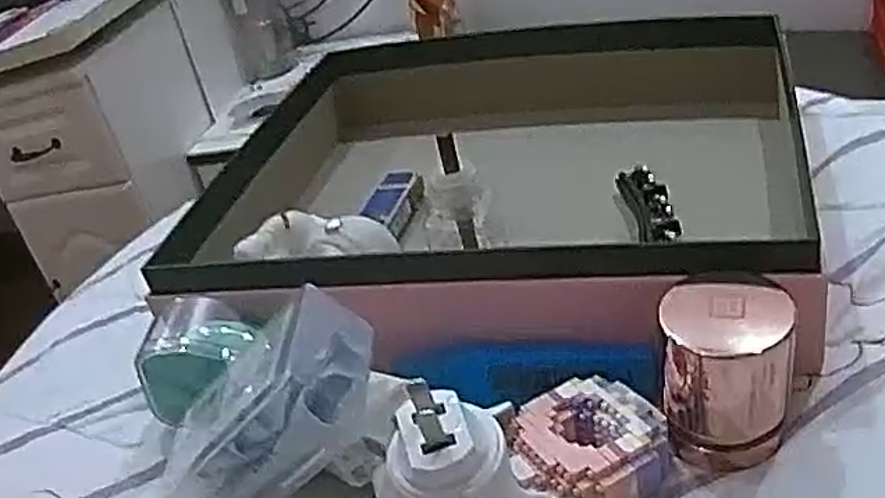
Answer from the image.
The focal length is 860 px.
- Grasp planning: width of the rose-gold cup? (in m)
- 0.042 meters wide.
- The rose-gold cup — how long is it? (in m)
- Maybe 0.065 meters.
- How far into the scene is the rose-gold cup, counting from the camera? (in m)
- I'd say 0.267 meters.
